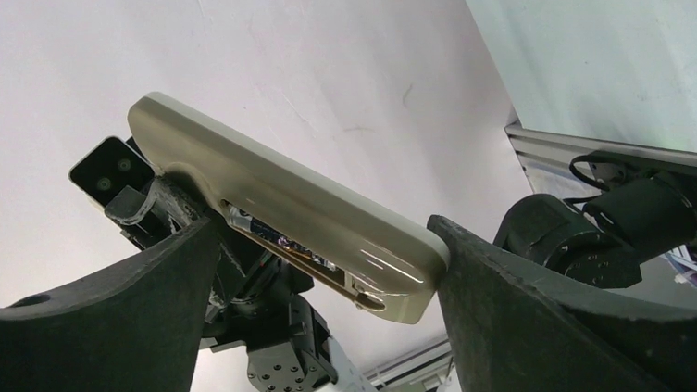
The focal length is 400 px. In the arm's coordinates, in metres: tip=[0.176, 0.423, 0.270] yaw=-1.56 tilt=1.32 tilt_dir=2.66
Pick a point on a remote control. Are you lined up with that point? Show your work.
Remote control: at (299, 183)
Going straight down, the gripper lands: right of the image
Gap right in the image ≈ -0.024 m
Gap up in the image ≈ 0.018 m
Image right, in the arm's axes = (cos(yaw), sin(yaw)) = (cos(-1.56), sin(-1.56)) = (0.011, -1.000)
Image up, in the arm's axes = (-sin(yaw), cos(yaw)) = (1.000, 0.011)
Move = gap right * image right + gap up * image up = -0.024 * (0.011, -1.000) + 0.018 * (1.000, 0.011) = (0.018, 0.024) m
New position = tip + move = (0.176, 0.423) + (0.018, 0.024) = (0.194, 0.447) m
Length of the move = sqrt(0.018^2 + 0.024^2) = 0.030 m
Lined up (within 0.02 m)? 0.030 >= 0.02, so no
